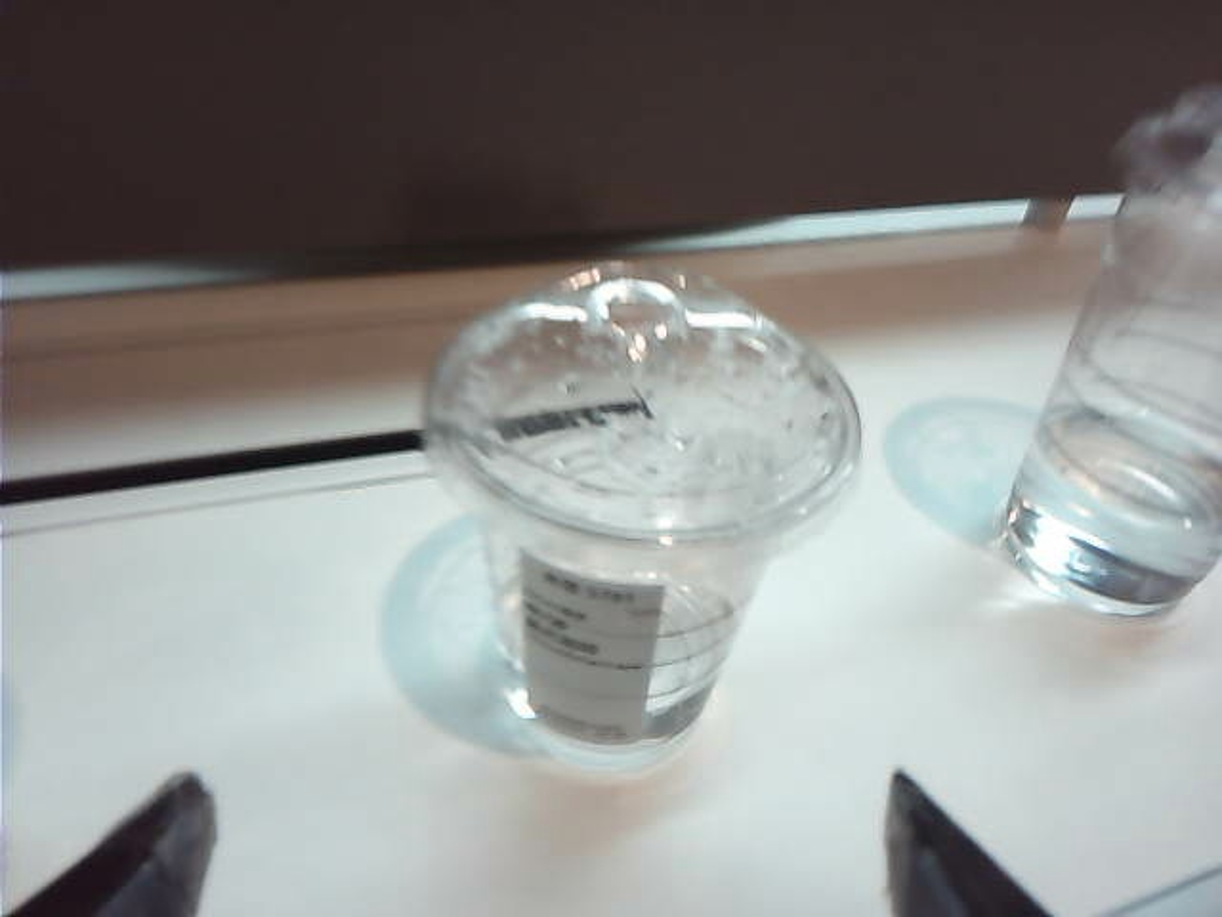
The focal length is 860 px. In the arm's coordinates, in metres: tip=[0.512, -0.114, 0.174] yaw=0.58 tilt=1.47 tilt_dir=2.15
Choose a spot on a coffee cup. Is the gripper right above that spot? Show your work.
Coffee cup: at (638, 507)
Where the gripper would land: below the image
Gap right in the image ≈ 0.012 m
Gap up in the image ≈ 0.083 m
Image right, in the arm's axes = (cos(yaw), sin(yaw)) = (cos(0.58), sin(0.58)) = (0.836, 0.548)
Image up, in the arm's axes = (-sin(yaw), cos(yaw)) = (-0.548, 0.836)
Move = gap right × image right + gap up × image up = 0.012 × (0.836, 0.548) + 0.083 × (-0.548, 0.836) = (-0.035, 0.076) m
Goal = tip + move = (0.512, -0.114) + (-0.035, 0.076) = (0.477, -0.038) m
Length of the move = √((-0.035)² + 0.076²) = 0.084 m
Lined up (within 0.02 m)? 0.084 ≥ 0.02, so no
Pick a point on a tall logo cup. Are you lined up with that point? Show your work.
Tall logo cup: at (1129, 365)
Where the gripper would land: below the image
Gap right in the image ≈ 0.157 m
Gap up in the image ≈ 0.173 m
Image right, in the arm's axes = (cos(yaw), sin(yaw)) = (cos(0.58), sin(0.58)) = (0.836, 0.548)
Image up, in the arm's axes = (-sin(yaw), cos(yaw)) = (-0.548, 0.836)
Move = gap right × image right + gap up × image up = 0.157 × (0.836, 0.548) + 0.173 × (-0.548, 0.836) = (0.036, 0.231) m
Goal = tip + move = (0.512, -0.114) + (0.036, 0.231) = (0.548, 0.117) m
Length of the move = √(0.036² + 0.231²) = 0.234 m
Lined up (within 0.02 m)? 0.234 ≥ 0.02, so no
